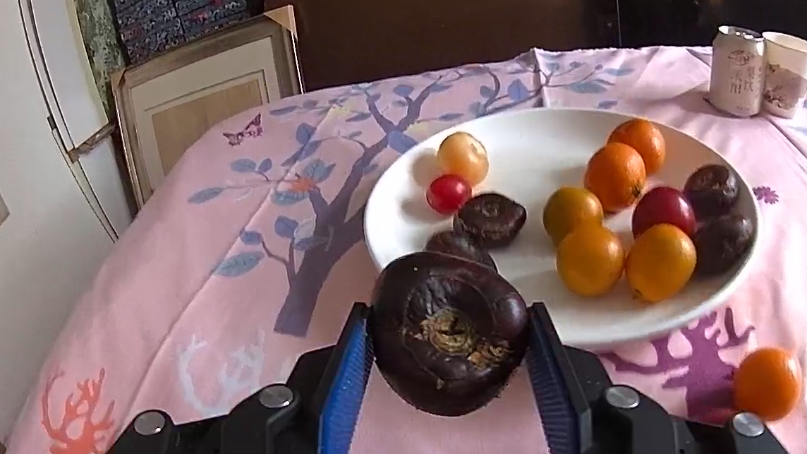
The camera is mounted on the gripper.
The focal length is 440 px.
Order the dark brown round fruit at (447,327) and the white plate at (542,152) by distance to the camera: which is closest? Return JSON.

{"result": "dark brown round fruit"}

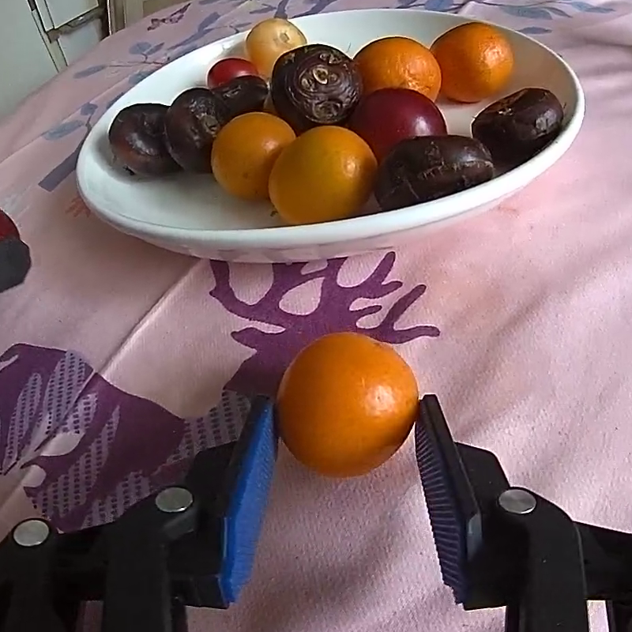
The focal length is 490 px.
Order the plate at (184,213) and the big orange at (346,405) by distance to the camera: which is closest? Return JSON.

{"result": "big orange"}

